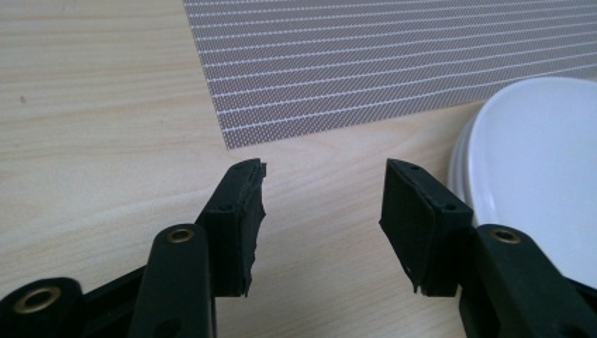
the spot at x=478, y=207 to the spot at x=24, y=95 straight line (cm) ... 23.8
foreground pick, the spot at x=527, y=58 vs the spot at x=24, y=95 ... spot at x=24, y=95
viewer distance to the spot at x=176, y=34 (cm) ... 20.1
